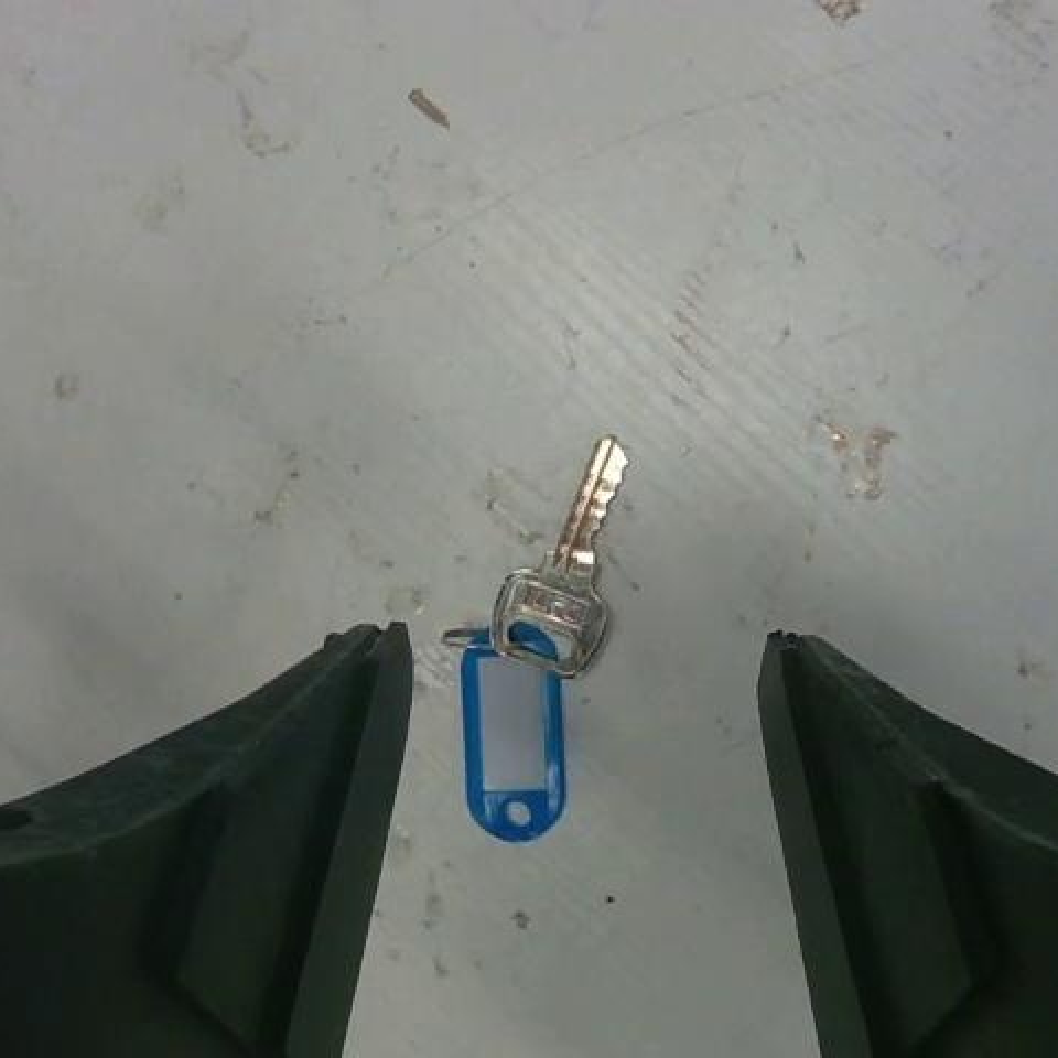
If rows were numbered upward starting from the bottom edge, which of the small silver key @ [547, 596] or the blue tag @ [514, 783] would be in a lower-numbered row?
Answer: the blue tag
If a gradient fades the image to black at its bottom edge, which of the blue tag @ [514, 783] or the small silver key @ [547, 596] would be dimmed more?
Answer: the blue tag
